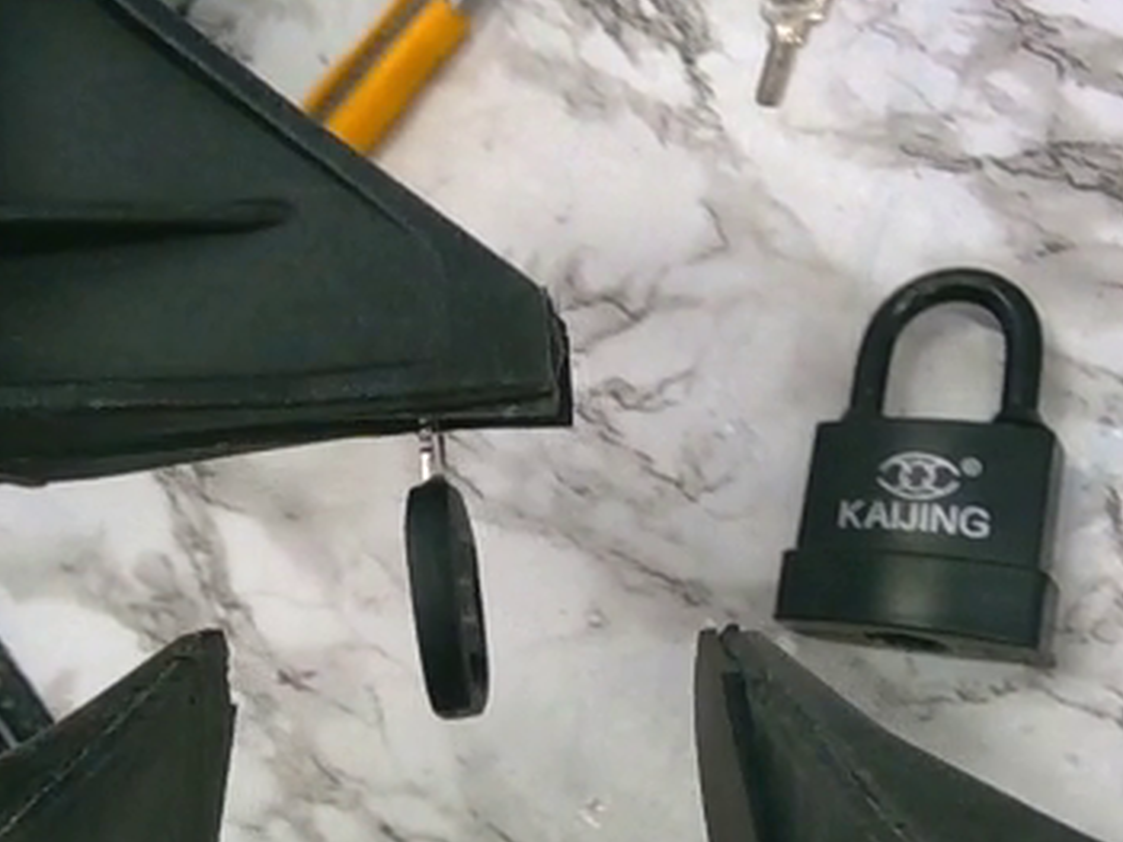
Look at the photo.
Is it true that the padlock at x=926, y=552 is anywhere but the right half of the image?

no

Which side of the frame should the arm head for if it wants to avoid the curved shackle: left or right?

left

Which half of the frame is the better place to drop a tool that must not touch the curved shackle, left or right?

left

